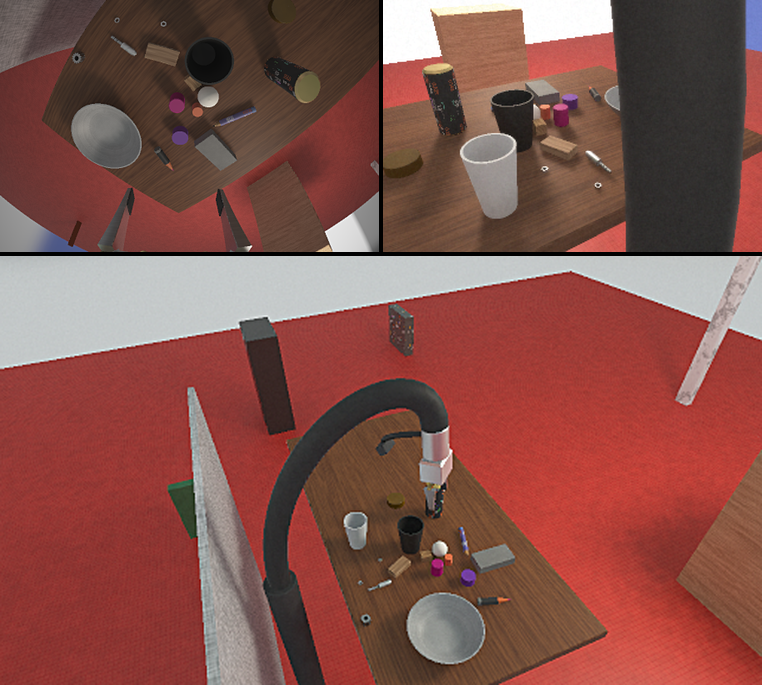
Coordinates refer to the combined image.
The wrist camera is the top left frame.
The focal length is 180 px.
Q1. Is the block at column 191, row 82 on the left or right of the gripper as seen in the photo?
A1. Right

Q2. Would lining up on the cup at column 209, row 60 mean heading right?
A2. Yes

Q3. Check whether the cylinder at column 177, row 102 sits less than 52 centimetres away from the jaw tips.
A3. Yes

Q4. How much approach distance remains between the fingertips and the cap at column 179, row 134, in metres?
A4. Around 0.246 metres

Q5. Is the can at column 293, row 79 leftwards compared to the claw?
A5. No

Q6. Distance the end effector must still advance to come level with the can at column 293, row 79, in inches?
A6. Around 5.0 inches

